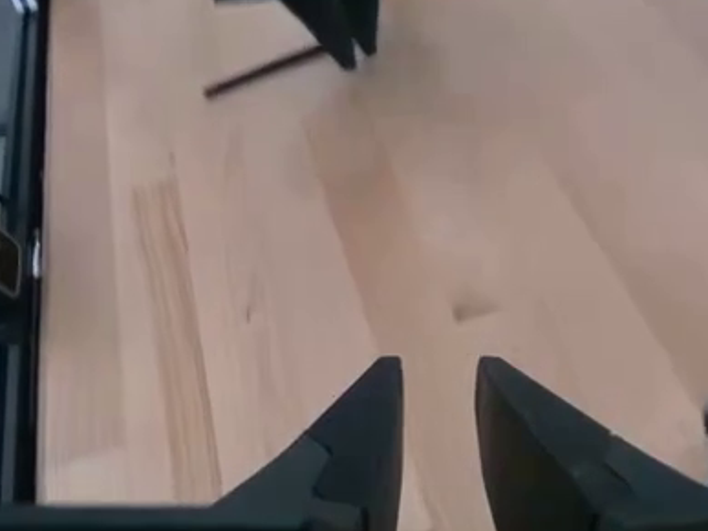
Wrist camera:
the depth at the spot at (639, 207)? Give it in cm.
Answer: Approx. 34 cm
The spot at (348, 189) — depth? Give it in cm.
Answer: Approx. 39 cm
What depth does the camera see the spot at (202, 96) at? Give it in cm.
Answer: Approx. 46 cm
